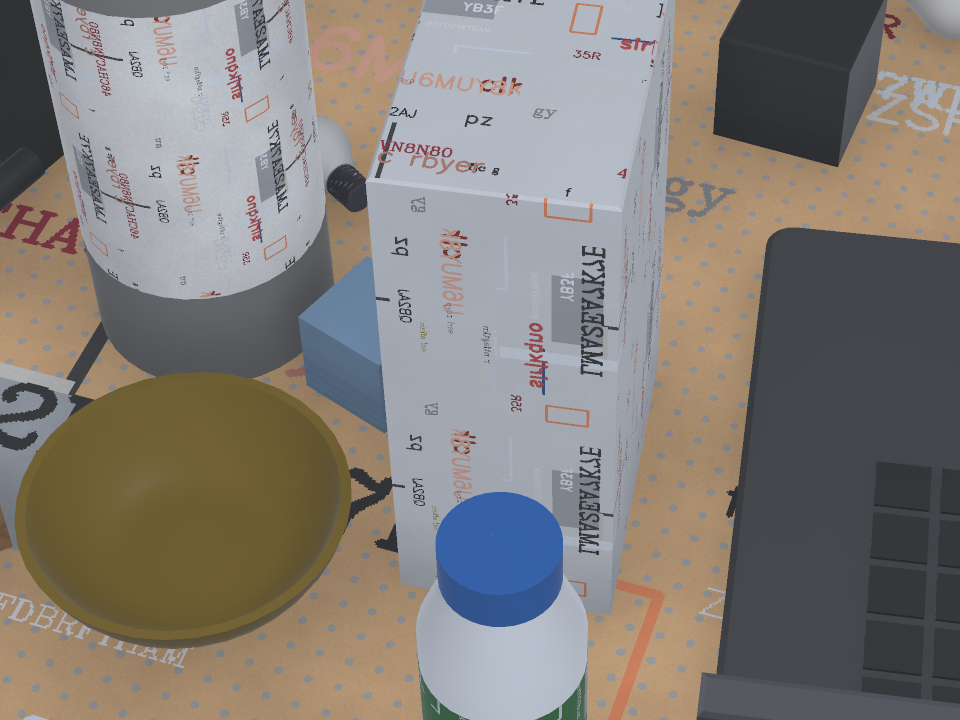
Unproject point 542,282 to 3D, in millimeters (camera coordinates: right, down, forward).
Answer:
(15, -19, 565)

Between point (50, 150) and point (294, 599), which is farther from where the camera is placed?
point (50, 150)

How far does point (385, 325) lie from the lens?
23.16 inches

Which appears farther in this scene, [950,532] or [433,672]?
[950,532]

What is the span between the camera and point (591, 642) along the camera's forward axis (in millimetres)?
660

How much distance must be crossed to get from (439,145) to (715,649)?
0.604ft

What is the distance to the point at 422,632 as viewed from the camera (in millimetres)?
564

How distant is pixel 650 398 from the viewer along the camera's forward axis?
28.07 inches

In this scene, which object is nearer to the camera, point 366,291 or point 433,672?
point 433,672

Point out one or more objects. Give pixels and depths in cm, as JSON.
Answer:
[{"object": "box", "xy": [523, 266], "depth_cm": 56.2}, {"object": "bowl", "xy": [183, 509], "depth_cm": 69.0}]

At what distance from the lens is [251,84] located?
64.4cm

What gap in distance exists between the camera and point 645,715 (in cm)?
64.4

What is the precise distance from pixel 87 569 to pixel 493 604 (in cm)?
17.9

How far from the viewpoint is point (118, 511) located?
688 mm

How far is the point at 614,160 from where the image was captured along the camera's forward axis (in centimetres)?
55.2

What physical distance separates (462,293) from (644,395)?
0.128 metres

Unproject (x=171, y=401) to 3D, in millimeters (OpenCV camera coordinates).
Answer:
(-92, 12, 692)

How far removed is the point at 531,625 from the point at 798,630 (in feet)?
0.414
